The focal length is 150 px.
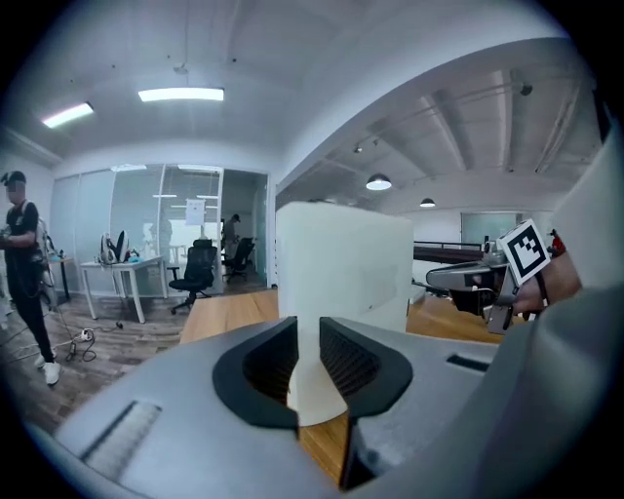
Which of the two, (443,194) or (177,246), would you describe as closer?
(177,246)

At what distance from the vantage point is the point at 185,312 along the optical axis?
1.580 metres

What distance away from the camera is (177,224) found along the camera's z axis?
2.010m

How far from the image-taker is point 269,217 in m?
2.834

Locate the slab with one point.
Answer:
(342, 263)

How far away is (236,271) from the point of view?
3.516 metres

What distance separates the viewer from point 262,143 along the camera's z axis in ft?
8.476

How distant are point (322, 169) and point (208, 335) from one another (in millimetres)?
5116

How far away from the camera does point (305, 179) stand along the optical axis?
5.303 m

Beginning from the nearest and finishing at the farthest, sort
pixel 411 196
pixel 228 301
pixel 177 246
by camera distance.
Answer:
pixel 228 301, pixel 177 246, pixel 411 196

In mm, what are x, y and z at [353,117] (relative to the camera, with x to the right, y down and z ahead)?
(397, -1179, 1052)

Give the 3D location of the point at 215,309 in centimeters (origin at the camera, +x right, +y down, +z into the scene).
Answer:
(-37.6, 25.2, 50.6)

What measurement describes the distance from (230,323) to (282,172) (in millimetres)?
2843

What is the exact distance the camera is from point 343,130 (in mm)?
1238

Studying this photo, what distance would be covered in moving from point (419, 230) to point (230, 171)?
7.031 metres

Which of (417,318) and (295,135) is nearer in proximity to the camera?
(417,318)

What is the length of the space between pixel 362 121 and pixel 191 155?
2.811 meters

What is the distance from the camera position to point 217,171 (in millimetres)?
2259
